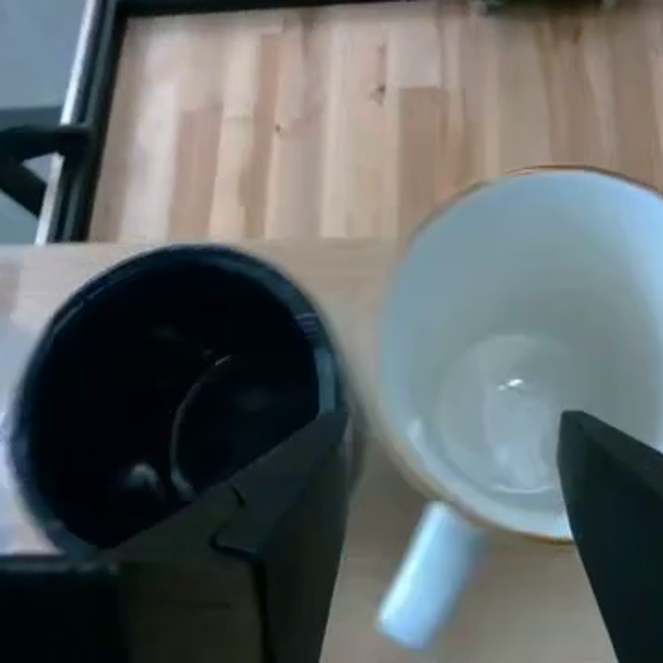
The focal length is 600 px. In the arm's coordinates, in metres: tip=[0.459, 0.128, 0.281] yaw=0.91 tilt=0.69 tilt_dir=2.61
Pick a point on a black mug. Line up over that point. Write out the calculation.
Black mug: at (170, 395)
Where the gripper would land: (479, 511)
Error right in the image: about -0.127 m
Error up in the image: about 0.041 m
Image right, in the arm's axes = (cos(yaw), sin(yaw)) = (cos(0.91), sin(0.91)) = (0.614, 0.790)
Image up, in the arm's axes = (-sin(yaw), cos(yaw)) = (-0.790, 0.614)
Move = error right * image right + error up * image up = -0.127 * (0.614, 0.790) + 0.041 * (-0.790, 0.614) = (-0.110, -0.075) m
Target = tip + move = (0.459, 0.128) + (-0.110, -0.075) = (0.349, 0.053) m
Distance to move = sqrt((-0.110)^2 + (-0.075)^2) = 0.133 m
Lined up to begin with (within 0.02 m)? 0.133 >= 0.02, so no
